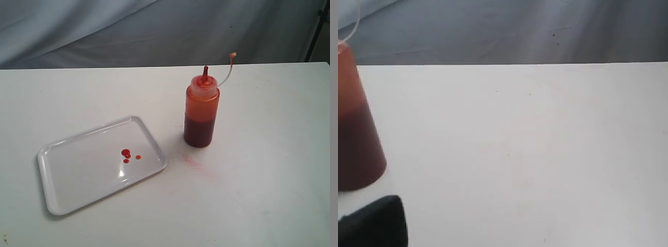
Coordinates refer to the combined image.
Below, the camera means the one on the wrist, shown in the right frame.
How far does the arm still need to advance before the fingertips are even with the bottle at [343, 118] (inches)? Roughly 9.4 inches.
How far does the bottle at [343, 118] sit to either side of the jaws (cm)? From here, 19.6 centimetres left.
